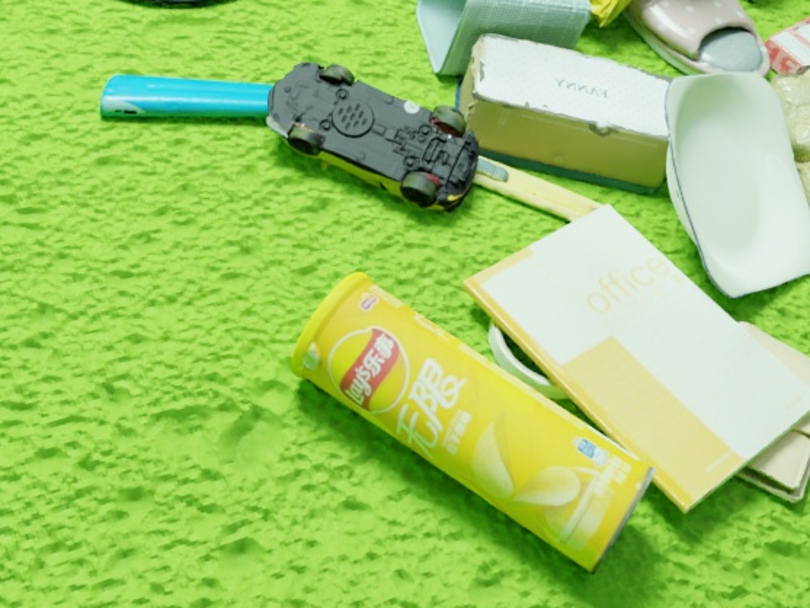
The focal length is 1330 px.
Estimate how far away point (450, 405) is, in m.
0.74
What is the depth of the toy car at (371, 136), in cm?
93.8
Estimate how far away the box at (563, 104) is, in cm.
101.5
